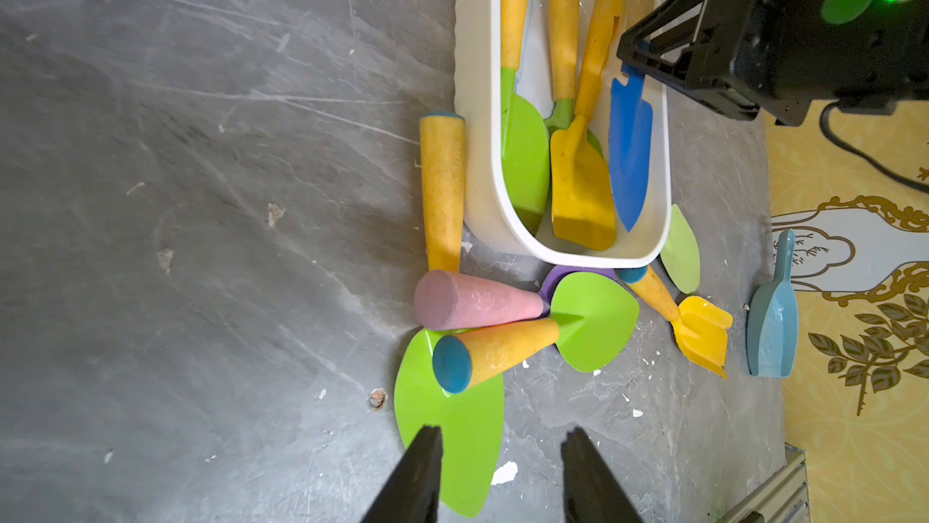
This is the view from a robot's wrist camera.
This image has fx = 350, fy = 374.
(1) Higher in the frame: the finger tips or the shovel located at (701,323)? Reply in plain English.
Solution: In the frame, the shovel located at (701,323) appears higher than the finger tips.
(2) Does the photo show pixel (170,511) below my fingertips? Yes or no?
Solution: Yes.
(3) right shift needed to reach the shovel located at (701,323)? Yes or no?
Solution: yes
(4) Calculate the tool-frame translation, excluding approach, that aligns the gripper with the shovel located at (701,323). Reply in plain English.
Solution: Aligning the claw with the shovel located at (701,323) in the tool frame takes 9.0 inches right and 5.8 inches down.
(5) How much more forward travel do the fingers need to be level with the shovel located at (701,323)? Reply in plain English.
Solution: To be level with the shovel located at (701,323), the gripper must still advance 9.5 inches.
